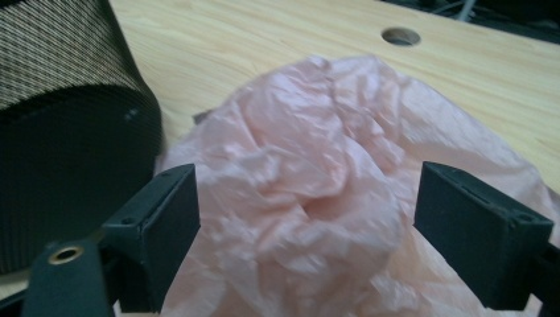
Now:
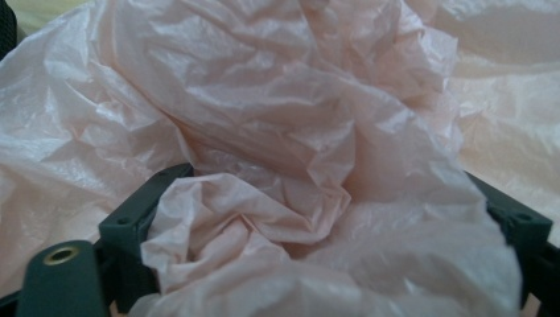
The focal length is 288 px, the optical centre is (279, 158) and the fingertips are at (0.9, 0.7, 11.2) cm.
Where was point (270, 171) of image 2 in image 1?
[311, 217]
